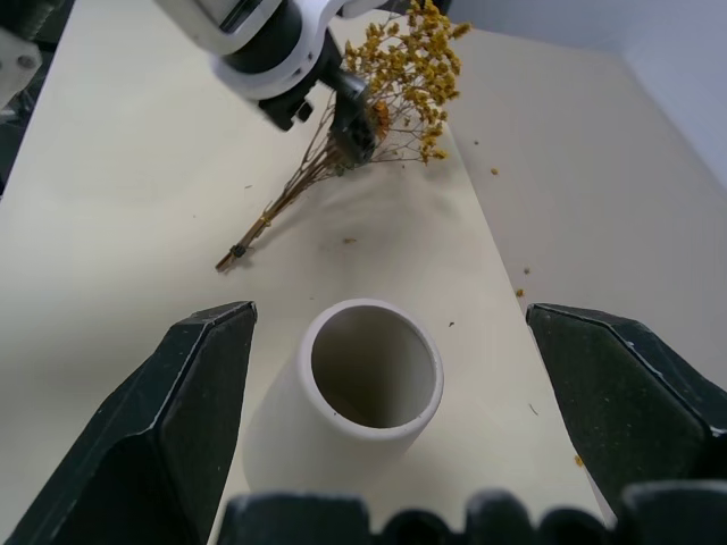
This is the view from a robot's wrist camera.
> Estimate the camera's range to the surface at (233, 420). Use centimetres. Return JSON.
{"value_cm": 8.7}
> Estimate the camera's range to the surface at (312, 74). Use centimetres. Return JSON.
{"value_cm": 25.9}
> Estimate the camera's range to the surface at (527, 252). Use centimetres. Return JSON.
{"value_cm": 43.2}
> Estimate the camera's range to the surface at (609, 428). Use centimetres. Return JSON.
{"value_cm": 7.5}
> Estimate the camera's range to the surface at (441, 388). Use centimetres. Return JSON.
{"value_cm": 17.6}
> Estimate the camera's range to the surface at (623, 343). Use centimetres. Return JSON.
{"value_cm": 7.2}
